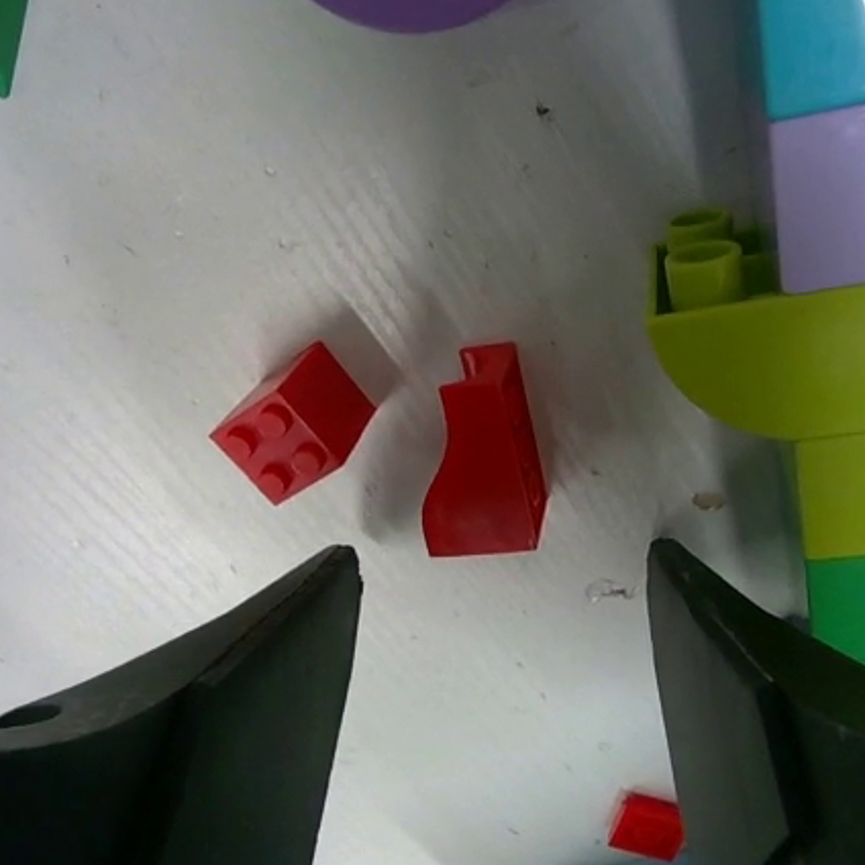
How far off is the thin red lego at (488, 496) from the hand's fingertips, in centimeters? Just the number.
2.2

